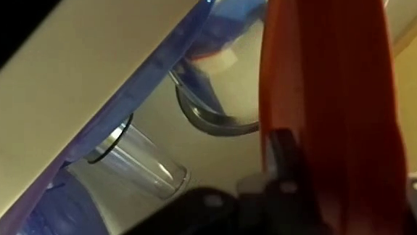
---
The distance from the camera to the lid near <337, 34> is 129 mm.
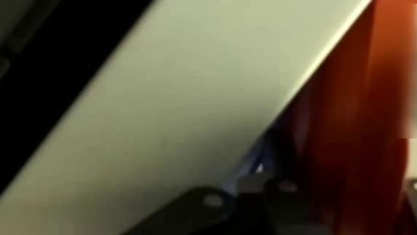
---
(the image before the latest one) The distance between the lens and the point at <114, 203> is 958 mm.
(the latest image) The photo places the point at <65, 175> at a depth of 127 mm.
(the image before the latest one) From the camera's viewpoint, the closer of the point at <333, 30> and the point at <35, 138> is the point at <333, 30>.
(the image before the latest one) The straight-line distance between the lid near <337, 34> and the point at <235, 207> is 48 mm.
